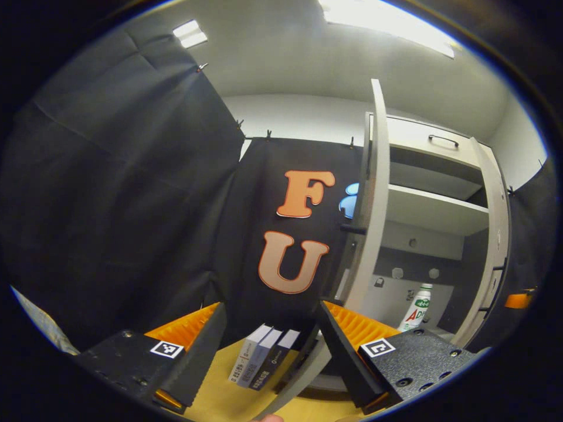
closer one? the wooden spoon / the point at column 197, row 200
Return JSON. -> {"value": null}
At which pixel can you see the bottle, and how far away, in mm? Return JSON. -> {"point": [416, 307], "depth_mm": 354}
